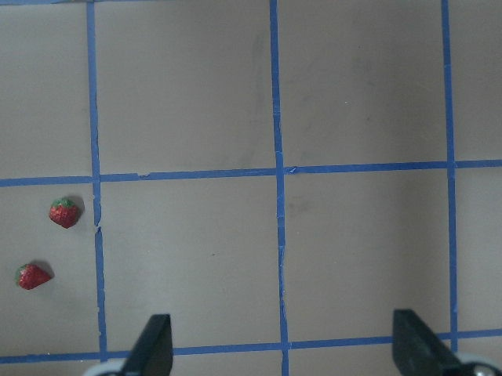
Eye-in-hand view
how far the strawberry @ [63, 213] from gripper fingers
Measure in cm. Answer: Approximately 38.3cm
